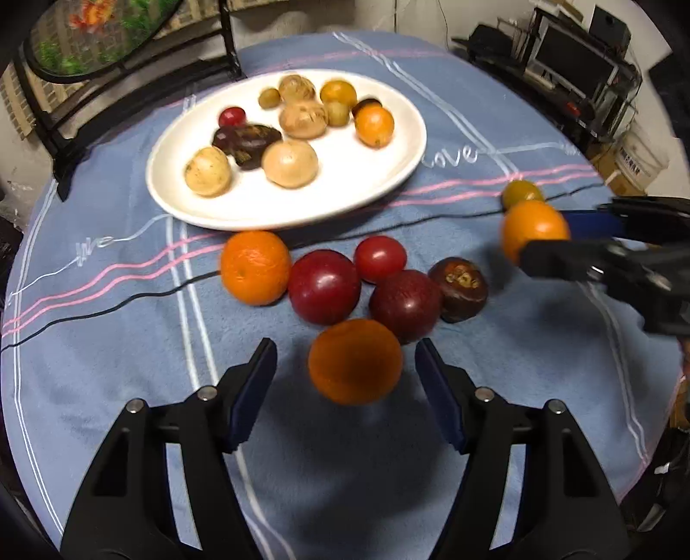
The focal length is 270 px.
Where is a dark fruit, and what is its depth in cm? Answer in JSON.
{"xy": [324, 286], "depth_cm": 13.1}
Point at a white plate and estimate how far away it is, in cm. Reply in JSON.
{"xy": [355, 173], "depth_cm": 20.4}
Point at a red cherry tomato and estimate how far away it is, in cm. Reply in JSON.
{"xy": [233, 115], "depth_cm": 21.4}
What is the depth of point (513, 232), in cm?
10.8
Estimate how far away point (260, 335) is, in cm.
15.2
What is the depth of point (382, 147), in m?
0.218
